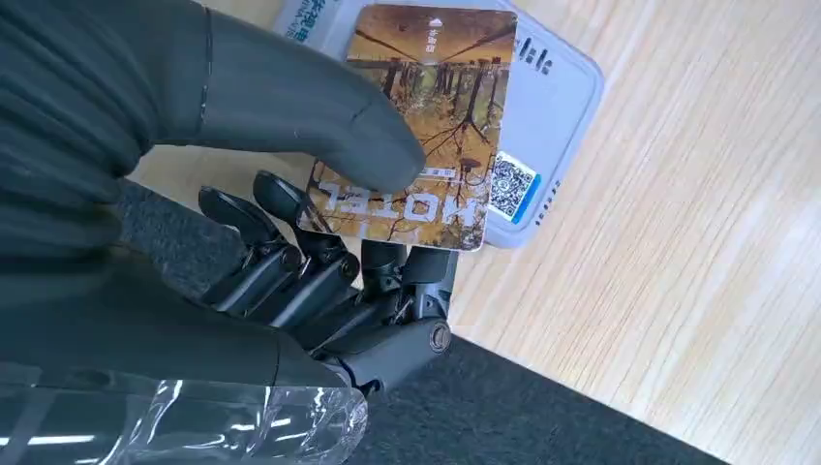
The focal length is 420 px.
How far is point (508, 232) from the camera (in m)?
0.172
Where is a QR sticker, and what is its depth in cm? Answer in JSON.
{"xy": [510, 187], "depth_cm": 16.9}
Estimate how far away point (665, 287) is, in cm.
22.6
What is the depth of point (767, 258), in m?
0.236
